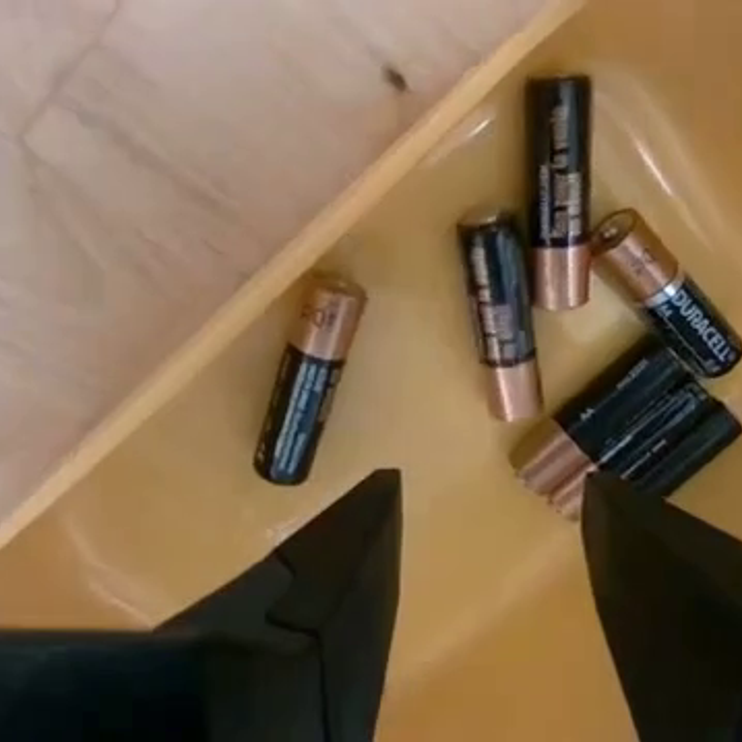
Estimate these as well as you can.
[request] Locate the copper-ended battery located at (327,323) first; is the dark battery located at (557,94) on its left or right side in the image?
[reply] Right
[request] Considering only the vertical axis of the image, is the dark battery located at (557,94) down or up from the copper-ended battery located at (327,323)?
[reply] Up
